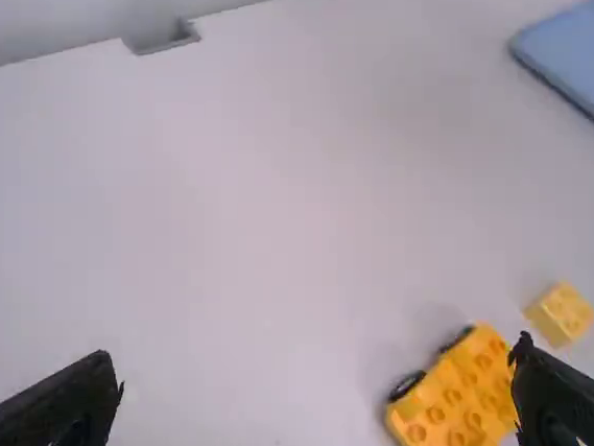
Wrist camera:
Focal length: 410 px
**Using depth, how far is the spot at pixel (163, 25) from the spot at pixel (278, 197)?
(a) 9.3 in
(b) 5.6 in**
(a)

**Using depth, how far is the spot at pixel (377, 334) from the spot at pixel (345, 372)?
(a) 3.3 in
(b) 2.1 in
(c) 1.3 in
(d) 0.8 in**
(c)

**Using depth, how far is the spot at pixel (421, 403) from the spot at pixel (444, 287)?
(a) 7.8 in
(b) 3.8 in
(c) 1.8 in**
(b)

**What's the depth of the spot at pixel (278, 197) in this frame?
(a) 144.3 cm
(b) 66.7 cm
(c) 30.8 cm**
(c)

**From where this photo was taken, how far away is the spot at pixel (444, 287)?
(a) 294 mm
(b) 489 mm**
(a)

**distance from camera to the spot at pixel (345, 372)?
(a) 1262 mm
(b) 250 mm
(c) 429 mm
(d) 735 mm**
(b)

